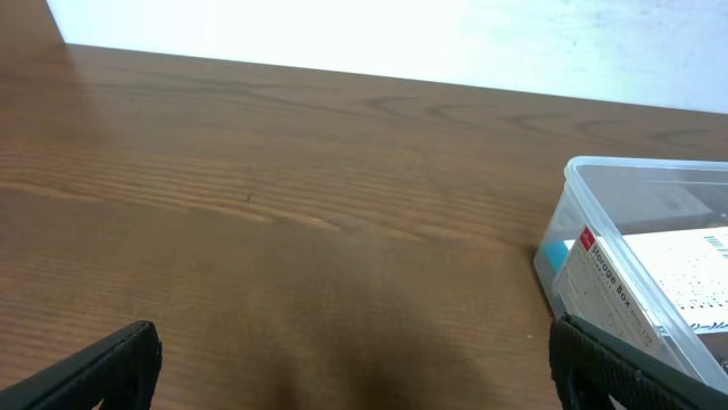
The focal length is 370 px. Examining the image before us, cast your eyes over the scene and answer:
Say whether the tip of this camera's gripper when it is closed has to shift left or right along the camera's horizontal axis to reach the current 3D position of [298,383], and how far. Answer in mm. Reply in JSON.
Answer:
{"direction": "left", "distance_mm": 41}

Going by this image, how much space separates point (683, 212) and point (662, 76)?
35.9 cm

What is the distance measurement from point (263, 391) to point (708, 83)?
70.6 cm

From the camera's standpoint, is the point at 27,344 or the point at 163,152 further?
the point at 163,152

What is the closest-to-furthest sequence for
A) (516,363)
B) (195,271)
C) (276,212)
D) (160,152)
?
(516,363), (195,271), (276,212), (160,152)

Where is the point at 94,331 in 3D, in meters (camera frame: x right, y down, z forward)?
(-0.182, 0.085, 0.246)

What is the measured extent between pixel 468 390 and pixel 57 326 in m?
0.28

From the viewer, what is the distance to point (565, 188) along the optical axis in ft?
0.81

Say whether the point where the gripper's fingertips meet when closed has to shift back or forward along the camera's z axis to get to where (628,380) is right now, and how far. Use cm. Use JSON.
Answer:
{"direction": "back", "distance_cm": 2.9}

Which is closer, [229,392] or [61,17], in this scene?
[229,392]

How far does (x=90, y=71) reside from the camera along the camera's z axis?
54.0 cm

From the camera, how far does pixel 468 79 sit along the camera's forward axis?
0.57m

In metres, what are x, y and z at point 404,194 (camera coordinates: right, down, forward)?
(0.039, -0.011, 0.375)

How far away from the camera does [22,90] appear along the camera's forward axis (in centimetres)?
48.4

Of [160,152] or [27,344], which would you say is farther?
[160,152]

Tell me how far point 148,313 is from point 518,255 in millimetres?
295

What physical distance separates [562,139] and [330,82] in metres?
0.34

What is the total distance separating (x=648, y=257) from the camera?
0.869 feet

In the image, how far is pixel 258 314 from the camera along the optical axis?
0.864 ft

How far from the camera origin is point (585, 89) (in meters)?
0.56

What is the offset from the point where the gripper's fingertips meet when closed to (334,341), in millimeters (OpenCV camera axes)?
(-20, 59, 158)

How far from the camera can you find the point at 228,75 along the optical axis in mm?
556

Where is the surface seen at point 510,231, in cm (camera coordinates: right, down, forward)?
(13.5, 2.5, 34.5)

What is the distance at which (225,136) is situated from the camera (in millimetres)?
433

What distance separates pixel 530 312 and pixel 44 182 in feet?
1.49

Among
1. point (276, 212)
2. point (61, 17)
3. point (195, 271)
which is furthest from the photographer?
point (61, 17)

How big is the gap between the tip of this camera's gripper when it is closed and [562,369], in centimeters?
4.9
